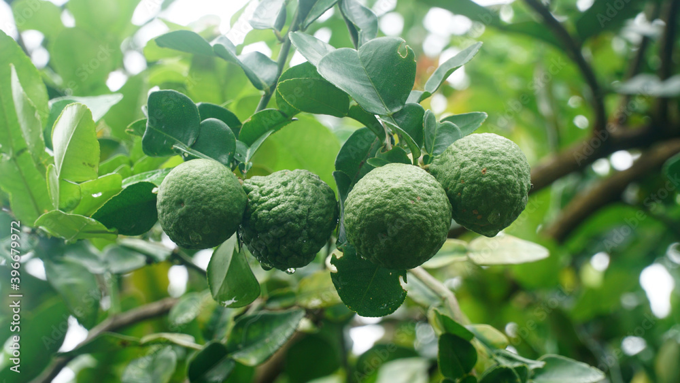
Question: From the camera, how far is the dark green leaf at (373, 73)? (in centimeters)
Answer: 33.1 centimeters

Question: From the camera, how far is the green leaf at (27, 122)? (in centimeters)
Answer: 37.5 centimeters

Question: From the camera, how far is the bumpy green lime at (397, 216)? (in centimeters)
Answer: 30.0 centimeters

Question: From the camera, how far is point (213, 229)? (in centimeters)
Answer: 31.9 centimeters

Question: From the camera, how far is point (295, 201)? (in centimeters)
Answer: 33.4 centimeters

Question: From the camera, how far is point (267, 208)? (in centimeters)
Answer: 33.2 centimeters

